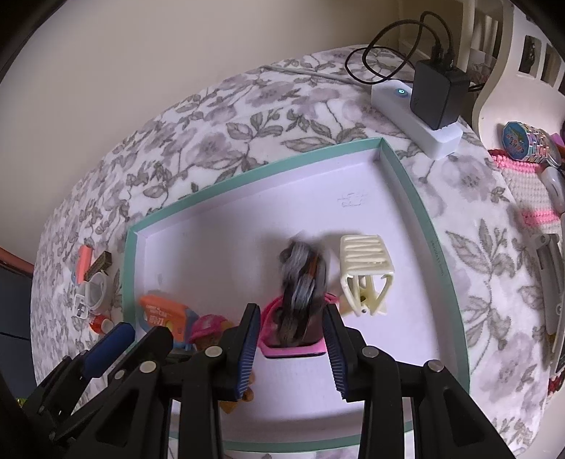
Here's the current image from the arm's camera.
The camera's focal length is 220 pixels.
(1) In this image, which is closer: the spot at (375, 259) or the spot at (369, 88)?
Solution: the spot at (375, 259)
(2) How far back from the lens is the spot at (244, 136)? Give it in cm.
Solution: 26 cm
(3) For this photo, is the spot at (383, 344) or the spot at (110, 230) closer to the camera?
Solution: the spot at (383, 344)
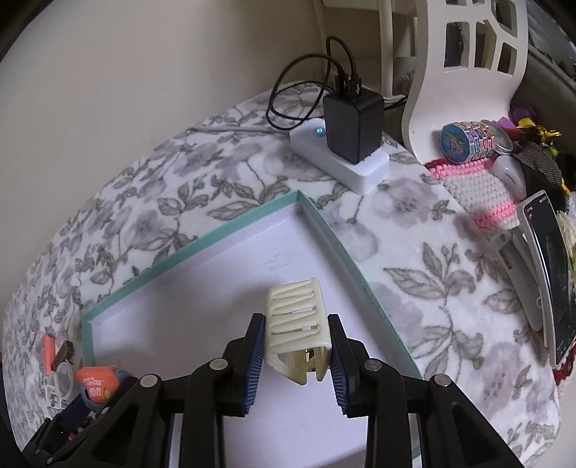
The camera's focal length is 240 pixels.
(4) In this image, which is closer: the spot at (295, 405) or the spot at (239, 117)?
Solution: the spot at (295, 405)
(5) How far back from the lens is the spot at (424, 190)? Give it in cm.
Solution: 22 cm
(6) For this photo, is the spot at (394, 189) or the spot at (339, 410) closer to the camera?
Solution: the spot at (339, 410)
